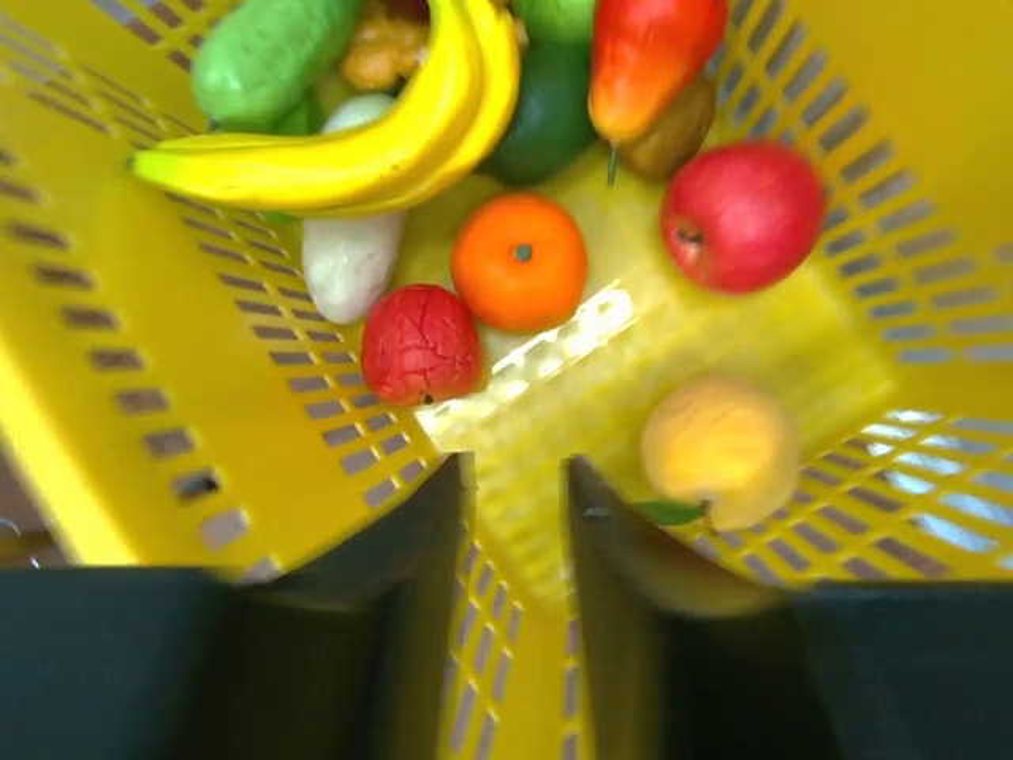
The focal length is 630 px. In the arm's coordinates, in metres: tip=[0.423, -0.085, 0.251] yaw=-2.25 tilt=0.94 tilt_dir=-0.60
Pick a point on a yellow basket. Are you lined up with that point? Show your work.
Yellow basket: at (143, 396)
Spot straight below the gripper: (556, 441)
Gap right in the image ≈ -0.116 m
Gap up in the image ≈ 0.018 m
Image right, in the arm's axes = (cos(yaw), sin(yaw)) = (cos(-2.25), sin(-2.25)) = (-0.628, -0.778)
Image up, in the arm's axes = (-sin(yaw), cos(yaw)) = (0.778, -0.628)
Move = gap right * image right + gap up * image up = -0.116 * (-0.628, -0.778) + 0.018 * (0.778, -0.628) = (0.087, 0.079) m
Goal = tip + move = (0.423, -0.085) + (0.087, 0.079) = (0.510, -0.006) m
Length of the move = sqrt(0.087^2 + 0.079^2) = 0.118 m
Lined up (within 0.02 m)? 0.118 >= 0.02, so no
